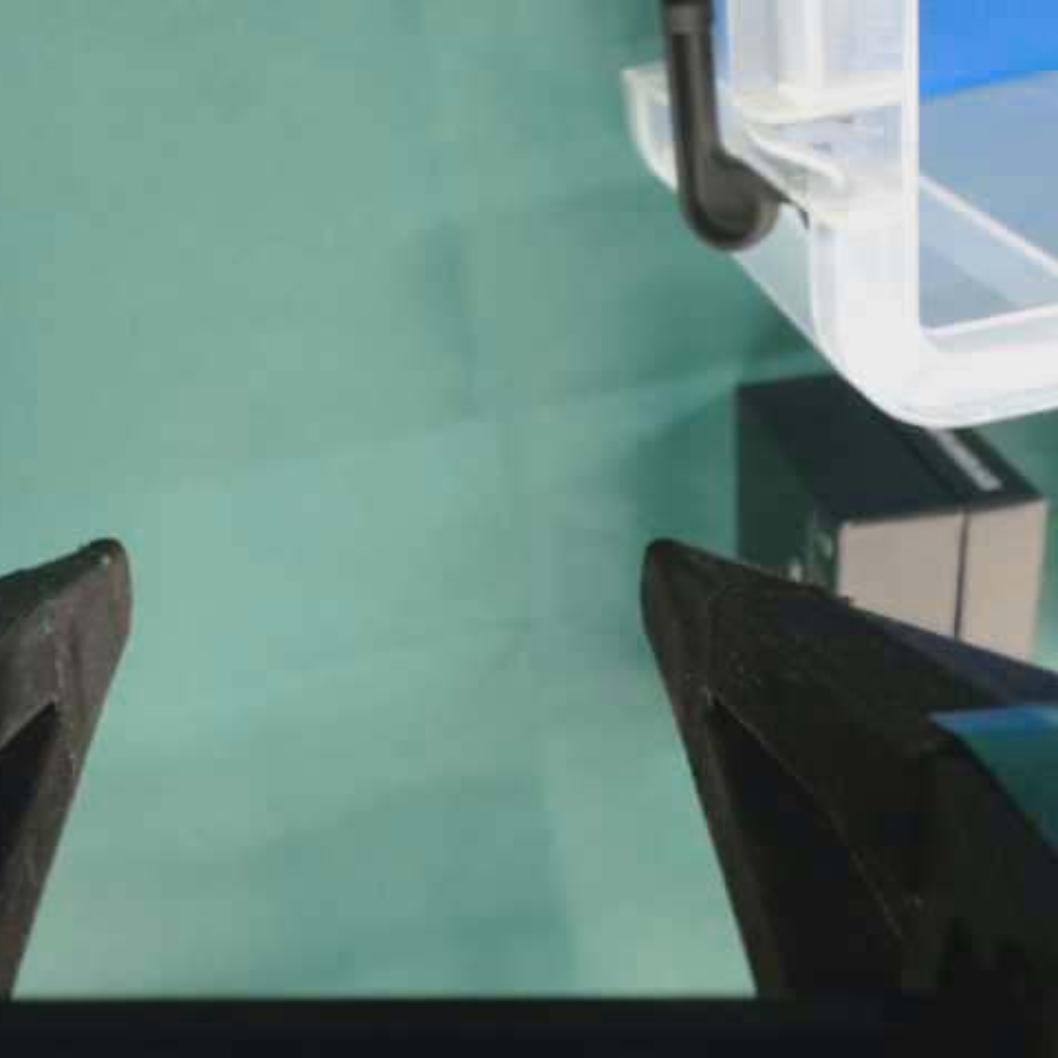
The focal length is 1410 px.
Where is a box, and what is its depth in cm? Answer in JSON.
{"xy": [898, 516], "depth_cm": 34.3}
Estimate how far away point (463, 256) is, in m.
0.391
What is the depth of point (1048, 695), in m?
0.107
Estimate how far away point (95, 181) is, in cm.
37.1
